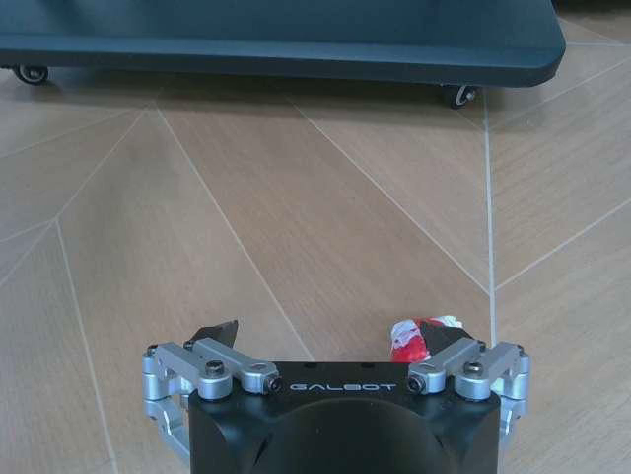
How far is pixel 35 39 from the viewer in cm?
43.2

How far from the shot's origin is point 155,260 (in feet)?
1.110

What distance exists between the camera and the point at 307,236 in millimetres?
342

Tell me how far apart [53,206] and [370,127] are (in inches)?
13.33

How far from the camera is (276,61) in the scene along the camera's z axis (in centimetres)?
37.8

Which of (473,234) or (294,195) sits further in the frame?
(294,195)

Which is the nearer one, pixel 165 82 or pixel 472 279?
pixel 472 279

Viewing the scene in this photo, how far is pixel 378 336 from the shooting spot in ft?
0.922

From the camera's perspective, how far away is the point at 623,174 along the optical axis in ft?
1.165

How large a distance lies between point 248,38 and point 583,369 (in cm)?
40.3

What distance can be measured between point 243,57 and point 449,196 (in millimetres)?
242

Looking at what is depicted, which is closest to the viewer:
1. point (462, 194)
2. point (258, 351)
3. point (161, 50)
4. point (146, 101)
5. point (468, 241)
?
point (258, 351)

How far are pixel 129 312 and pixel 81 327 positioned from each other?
0.038m

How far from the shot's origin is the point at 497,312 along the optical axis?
11.23 inches

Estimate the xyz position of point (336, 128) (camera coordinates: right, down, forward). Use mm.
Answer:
(29, -123, 427)

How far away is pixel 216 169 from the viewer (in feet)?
1.324

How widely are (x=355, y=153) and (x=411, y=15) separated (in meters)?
0.148

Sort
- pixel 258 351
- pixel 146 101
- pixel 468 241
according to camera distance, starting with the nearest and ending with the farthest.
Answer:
pixel 258 351
pixel 468 241
pixel 146 101

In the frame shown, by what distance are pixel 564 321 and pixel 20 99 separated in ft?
2.205

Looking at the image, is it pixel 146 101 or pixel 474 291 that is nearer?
pixel 474 291

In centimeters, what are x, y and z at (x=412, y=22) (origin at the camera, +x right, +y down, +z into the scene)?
(10.1, -21.4, 37.8)

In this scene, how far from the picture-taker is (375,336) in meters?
0.281

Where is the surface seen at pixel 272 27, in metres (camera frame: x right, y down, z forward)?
(-0.039, -0.221, 0.400)
